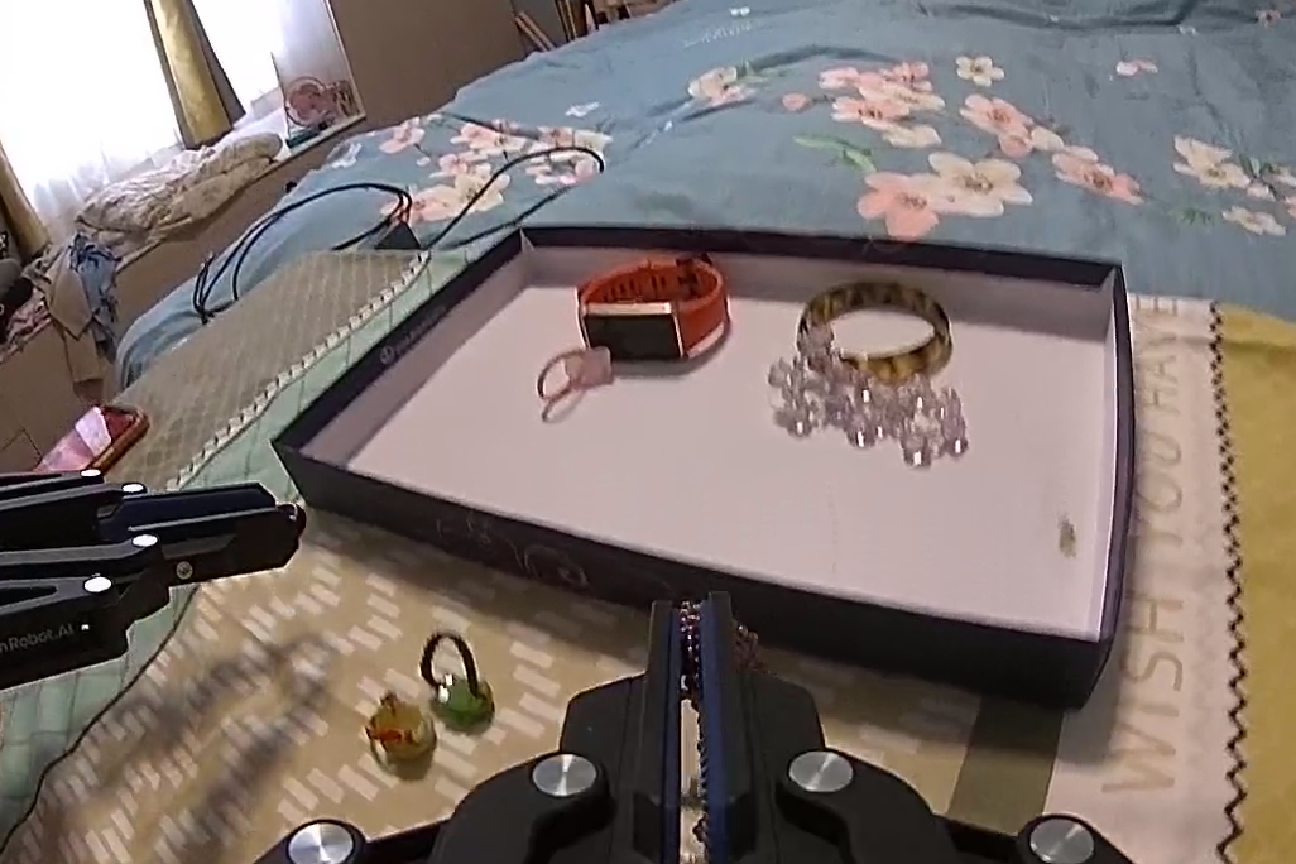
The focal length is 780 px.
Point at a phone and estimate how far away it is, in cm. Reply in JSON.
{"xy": [105, 433], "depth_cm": 37.4}
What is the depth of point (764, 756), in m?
0.09
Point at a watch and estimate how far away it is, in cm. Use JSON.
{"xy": [652, 308], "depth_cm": 31.3}
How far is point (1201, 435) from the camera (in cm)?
23.4
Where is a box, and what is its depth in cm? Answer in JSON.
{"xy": [982, 571], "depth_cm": 21.4}
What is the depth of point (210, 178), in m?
1.87
